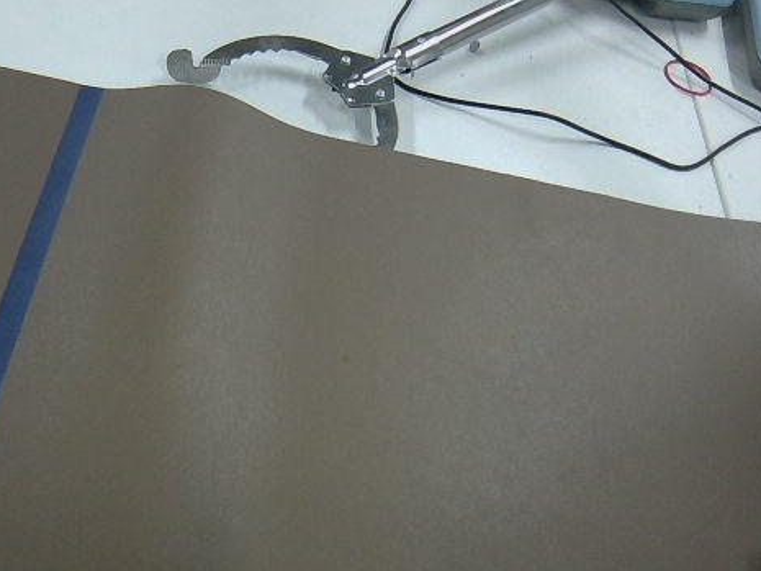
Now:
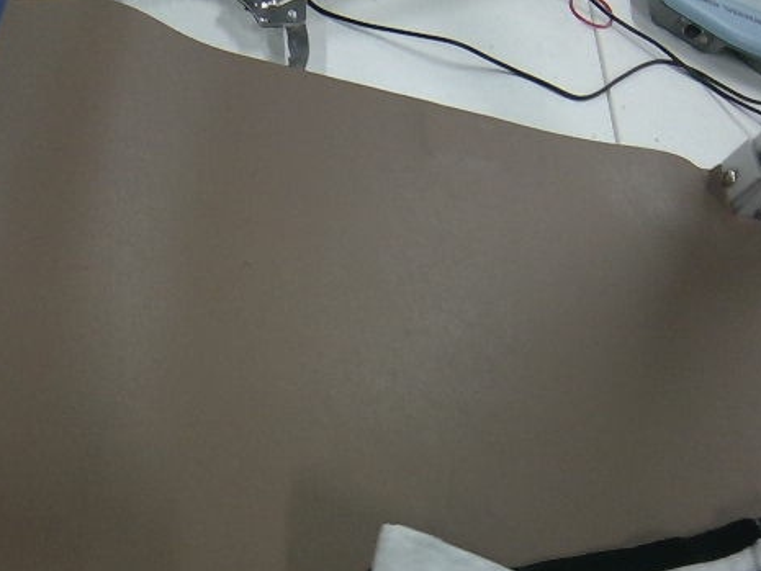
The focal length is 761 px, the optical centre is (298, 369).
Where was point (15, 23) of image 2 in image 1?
[109, 115]
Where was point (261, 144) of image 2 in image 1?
[357, 230]
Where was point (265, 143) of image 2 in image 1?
[362, 228]
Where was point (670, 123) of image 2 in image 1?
out of view
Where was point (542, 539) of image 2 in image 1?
out of view
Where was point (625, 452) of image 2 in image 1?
out of view
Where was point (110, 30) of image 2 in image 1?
[202, 118]
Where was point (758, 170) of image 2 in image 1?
out of view
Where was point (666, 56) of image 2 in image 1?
out of view
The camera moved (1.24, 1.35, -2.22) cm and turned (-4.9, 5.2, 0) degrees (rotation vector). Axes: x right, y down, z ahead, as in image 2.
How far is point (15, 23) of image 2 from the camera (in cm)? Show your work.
Match in image 1: (109, 115)
Lens distortion: small
With the camera's turn undone = (109, 115) rotated by (4.9, -5.2, 0) degrees = (26, 32)
Disparity in x = 26 - 15 = 11 px
Pixels from centre = 26 - 298 = -272 px
Depth = (focal length * move right - pixels from centre * move ahead) / disparity = (761 * 1.24 - (-272) * (-2.22)) / 11 = (943.64 - 603.84) / 11 = 339.8 / 11 = 30.9 cm
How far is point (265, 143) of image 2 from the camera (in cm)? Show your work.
Match in image 1: (362, 228)
Lens distortion: small
With the camera's turn undone = (362, 228) rotated by (4.9, -5.2, 0) degrees = (293, 160)
Disparity in x = 293 - 265 = 28 px
Pixels from centre = 293 - 298 = -5 px
Depth = (focal length * move right - pixels from centre * move ahead) / disparity = (761 * 1.24 - (-5) * (-2.22)) / 28 = (943.64 - 11.1) / 28 = 932.54 / 28 = 33.3 cm
